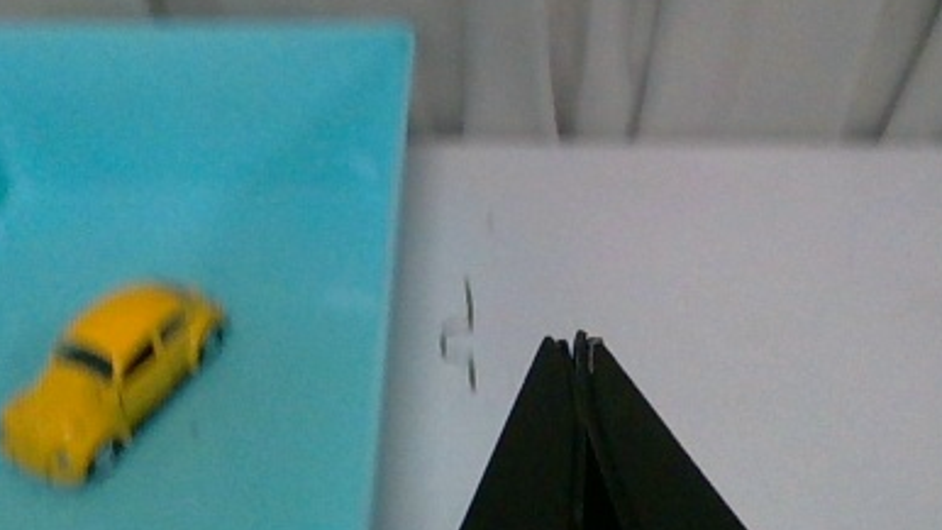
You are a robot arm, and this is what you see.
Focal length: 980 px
breadth of the toy = 2 inches.
the toy estimated length = 4 inches.
camera range to the toy = 16 inches.
